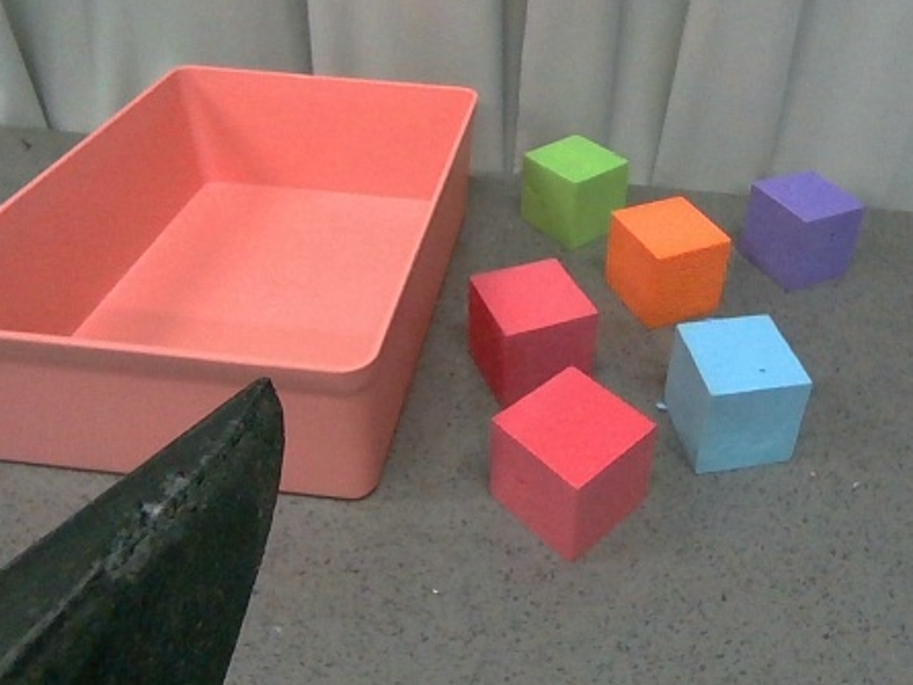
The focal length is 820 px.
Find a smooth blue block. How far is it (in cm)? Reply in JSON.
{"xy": [737, 382], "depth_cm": 43.3}
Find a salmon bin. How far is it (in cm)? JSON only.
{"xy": [253, 224], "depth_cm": 64.1}
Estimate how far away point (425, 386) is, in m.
0.502
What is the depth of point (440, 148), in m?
0.656
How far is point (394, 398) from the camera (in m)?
0.445
